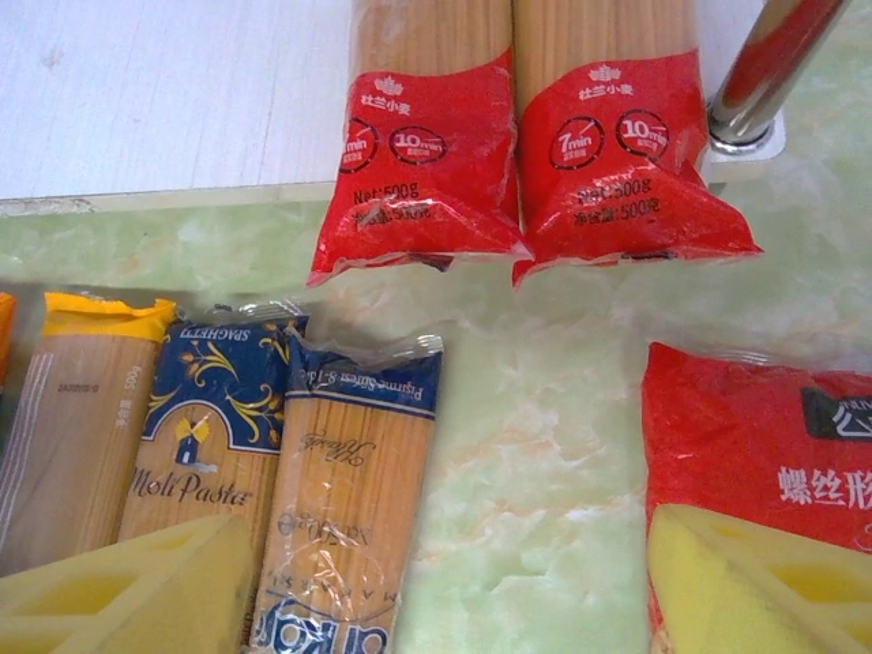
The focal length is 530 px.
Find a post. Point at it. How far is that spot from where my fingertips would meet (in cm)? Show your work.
Where the fingertips would meet: at (449, 535), depth ≈ 9.3 cm
Post: at (763, 68), depth ≈ 18.2 cm
Forward = object depth - fingertip depth = 18.2 - 9.3 = 8.9 cm
Right of the fingertips ≈ 11.1 cm
Down from the fingertips ≈ -12.7 cm
Total distance = sqrt(forward^2 + right^2 + down^2) = sqrt(8.9^2 + 11.1^2 + (-12.7)^2) = 19.1 cm
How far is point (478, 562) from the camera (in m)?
0.250
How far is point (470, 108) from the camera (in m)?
0.206
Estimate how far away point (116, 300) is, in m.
0.320
